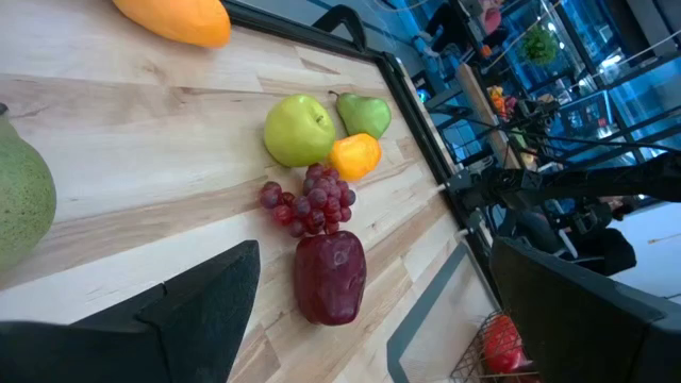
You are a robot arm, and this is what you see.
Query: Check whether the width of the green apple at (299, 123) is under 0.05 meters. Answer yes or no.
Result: No
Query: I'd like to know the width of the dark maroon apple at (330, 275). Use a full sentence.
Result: The dark maroon apple at (330, 275) has a width of 0.065 meters.
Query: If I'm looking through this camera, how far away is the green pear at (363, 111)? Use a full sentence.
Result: In this image, the depth of the green pear at (363, 111) is roughly 0.504 meters.
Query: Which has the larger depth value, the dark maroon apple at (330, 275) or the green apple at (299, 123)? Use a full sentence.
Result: Between the dark maroon apple at (330, 275) and the green apple at (299, 123), the object deeper in the scene is the green apple.
